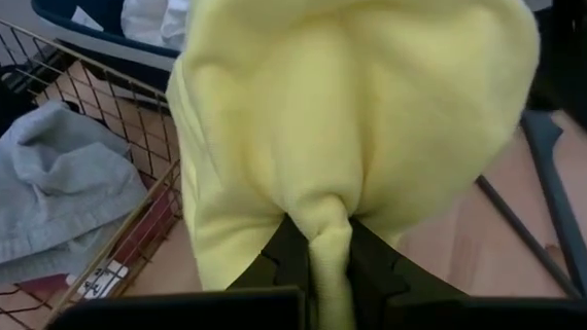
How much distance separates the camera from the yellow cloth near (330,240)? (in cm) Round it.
~8 cm.
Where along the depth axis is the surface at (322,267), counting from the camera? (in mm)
~79 mm.
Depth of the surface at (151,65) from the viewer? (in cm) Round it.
~31 cm.
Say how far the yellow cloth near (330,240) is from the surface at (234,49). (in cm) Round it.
~6 cm.
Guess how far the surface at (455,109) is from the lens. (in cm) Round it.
~9 cm.
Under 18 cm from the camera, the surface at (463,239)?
No.
